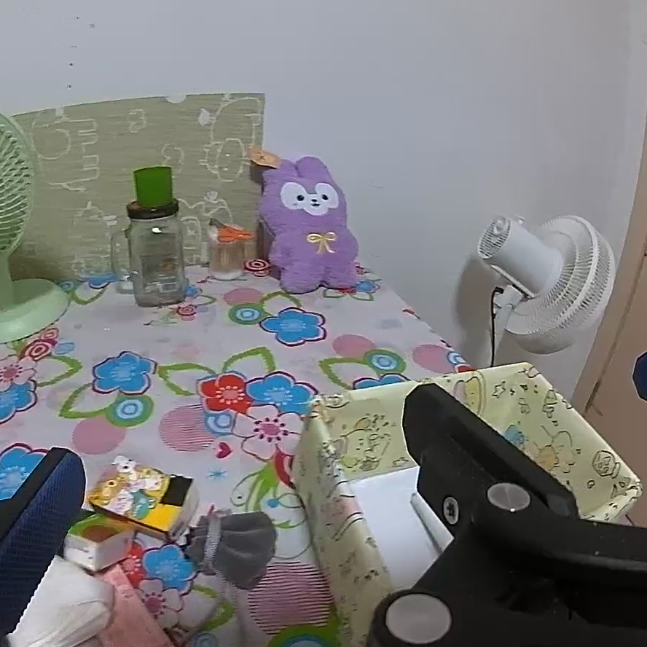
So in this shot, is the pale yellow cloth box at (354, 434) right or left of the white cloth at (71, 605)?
right
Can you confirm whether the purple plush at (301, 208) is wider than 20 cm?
No
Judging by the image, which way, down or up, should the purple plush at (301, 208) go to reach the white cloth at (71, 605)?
down
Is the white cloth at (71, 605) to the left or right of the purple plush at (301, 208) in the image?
left
